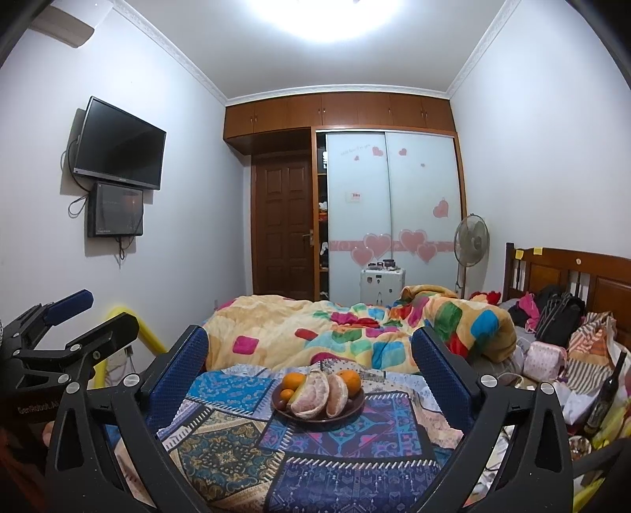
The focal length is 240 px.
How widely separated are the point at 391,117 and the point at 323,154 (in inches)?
32.44

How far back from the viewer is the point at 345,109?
2.149 metres

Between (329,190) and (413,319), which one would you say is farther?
(329,190)

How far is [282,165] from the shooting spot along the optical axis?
2948 mm

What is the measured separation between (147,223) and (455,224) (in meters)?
2.656

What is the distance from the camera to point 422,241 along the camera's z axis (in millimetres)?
2175

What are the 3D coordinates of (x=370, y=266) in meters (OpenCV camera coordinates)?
(0.532, 0.040, 2.033)

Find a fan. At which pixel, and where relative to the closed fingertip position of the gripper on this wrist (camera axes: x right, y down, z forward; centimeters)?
(471, 241), offset (129.4, -19.9, 148.7)

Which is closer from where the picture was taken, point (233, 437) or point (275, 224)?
point (233, 437)

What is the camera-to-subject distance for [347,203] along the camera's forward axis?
2298 mm

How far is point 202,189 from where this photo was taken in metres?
2.087

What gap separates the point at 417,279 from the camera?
219.9cm

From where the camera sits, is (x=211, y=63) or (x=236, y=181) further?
(x=236, y=181)

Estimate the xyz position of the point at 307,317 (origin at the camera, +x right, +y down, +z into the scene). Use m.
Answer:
(-0.002, 0.255, 1.105)

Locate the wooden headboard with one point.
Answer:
[584,276]

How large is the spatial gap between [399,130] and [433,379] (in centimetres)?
257.8

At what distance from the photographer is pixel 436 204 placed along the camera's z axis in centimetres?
212.1

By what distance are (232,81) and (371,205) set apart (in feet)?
6.351

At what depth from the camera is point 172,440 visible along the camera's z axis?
0.968 feet
